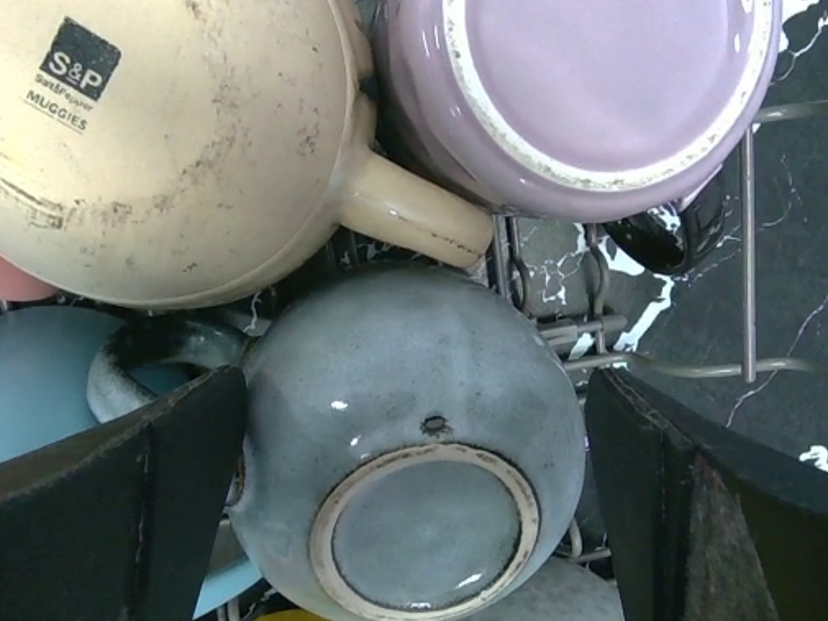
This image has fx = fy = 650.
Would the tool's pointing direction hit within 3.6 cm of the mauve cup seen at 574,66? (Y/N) N.
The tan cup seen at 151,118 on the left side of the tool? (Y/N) Y.
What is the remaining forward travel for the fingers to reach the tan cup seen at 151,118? 19 mm along the approach axis.
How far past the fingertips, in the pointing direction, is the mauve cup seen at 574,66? Roughly 36 mm ahead of the tips.
